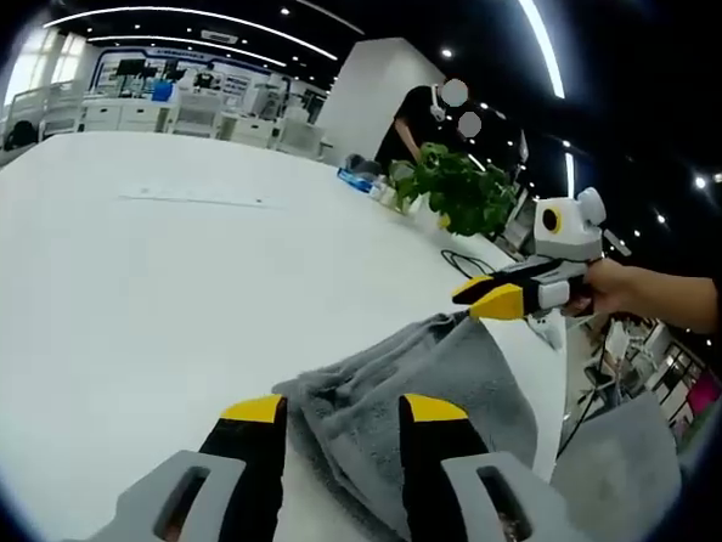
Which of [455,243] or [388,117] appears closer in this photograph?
[455,243]

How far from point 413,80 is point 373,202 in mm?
3111

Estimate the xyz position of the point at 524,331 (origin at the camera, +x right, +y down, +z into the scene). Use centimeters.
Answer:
(38.1, 13.5, 50.0)

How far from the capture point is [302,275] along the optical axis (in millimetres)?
290

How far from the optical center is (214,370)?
14.4cm

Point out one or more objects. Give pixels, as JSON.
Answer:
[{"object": "white counter", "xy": [130, 301]}]

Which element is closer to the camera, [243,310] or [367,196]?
[243,310]

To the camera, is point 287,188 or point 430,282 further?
point 287,188

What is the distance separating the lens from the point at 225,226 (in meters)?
0.302

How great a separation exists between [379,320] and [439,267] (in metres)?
0.313

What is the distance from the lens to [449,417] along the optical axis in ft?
0.269

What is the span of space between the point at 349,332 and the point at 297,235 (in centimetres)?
18.8

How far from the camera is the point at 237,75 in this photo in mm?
4301

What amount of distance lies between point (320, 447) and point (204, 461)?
10.3 centimetres

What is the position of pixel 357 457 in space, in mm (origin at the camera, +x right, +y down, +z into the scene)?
(-1, 108, 122)

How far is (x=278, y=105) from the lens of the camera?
276.2 cm

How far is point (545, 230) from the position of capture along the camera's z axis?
0.231 metres

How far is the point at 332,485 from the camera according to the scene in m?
0.112
